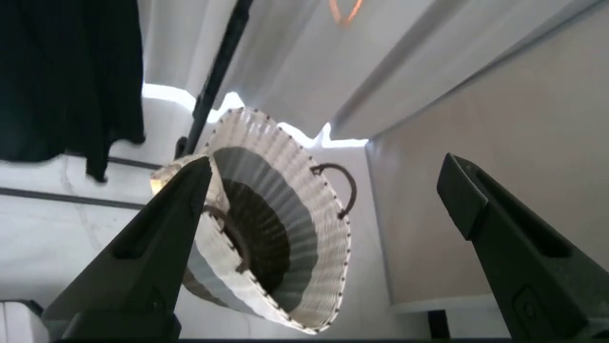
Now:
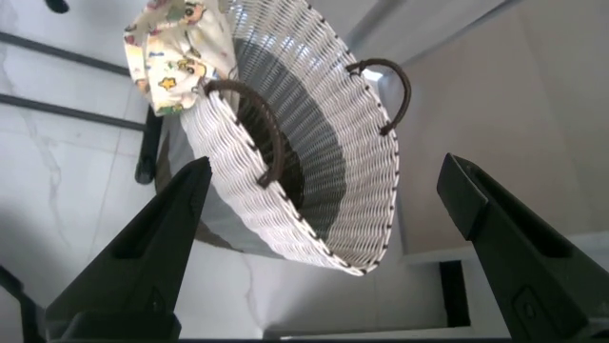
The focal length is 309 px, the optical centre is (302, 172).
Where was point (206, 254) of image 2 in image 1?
[212, 309]
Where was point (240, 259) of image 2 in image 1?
[240, 315]
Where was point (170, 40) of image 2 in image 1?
hidden
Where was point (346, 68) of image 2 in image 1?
[310, 168]
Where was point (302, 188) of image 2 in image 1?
[288, 254]
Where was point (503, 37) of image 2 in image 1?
[461, 113]
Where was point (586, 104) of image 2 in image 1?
[526, 173]
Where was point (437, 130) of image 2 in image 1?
[414, 191]
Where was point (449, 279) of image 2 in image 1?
[437, 327]
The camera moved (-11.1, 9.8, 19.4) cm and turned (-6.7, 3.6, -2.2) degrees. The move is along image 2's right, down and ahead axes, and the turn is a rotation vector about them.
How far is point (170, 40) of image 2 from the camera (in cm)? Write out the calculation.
Match in image 1: hidden, so can't triangulate
Depth by eye ≈ 35.8 cm
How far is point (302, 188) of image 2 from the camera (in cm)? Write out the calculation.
Match in image 1: (288, 254)
Lens distortion: small
Corrected for the turn = (288, 254) rotated by (6.7, -3.6, 2.2) degrees = (267, 216)
Shift in x = 267 − 302 = -35 px
Pixels from centre = 267 − 302 = -35 px
Depth = (focal length × move right − pixels from centre × move ahead) ÷ shift = (309 × (-11.1) − (-35) × 19.4) ÷ (-35) = (-3429.9 − (-679)) ÷ (-35) = -2750.9 ÷ (-35) = 78.6 cm
